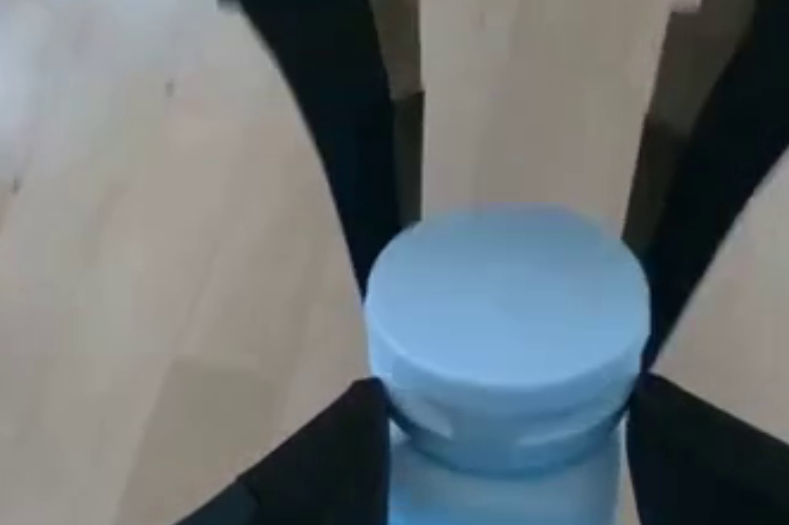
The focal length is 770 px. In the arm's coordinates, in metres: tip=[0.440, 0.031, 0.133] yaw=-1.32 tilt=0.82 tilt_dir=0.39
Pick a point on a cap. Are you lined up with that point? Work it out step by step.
Cap: at (507, 312)
Where the gripper would land if it went straight down: (521, 414)
Gap right in the picture ≈ 0.000 m
Gap up in the picture ≈ 0.008 m
Picture right, in the arm's axes = (cos(yaw), sin(yaw)) = (cos(-1.32), sin(-1.32)) = (0.248, -0.969)
Picture up, in the arm's axes = (-sin(yaw), cos(yaw)) = (0.969, 0.248)
Move = gap right × picture right + gap up × picture up = 0.000 × (0.248, -0.969) + 0.008 × (0.969, 0.248) = (0.008, 0.002) m
New position = tip + move = (0.440, 0.031) + (0.008, 0.002) = (0.448, 0.033) m
Length of the move = √(0.008² + 0.002²) = 0.008 m
Lined up (within 0.02 m)? 0.008 < 0.02, so yes
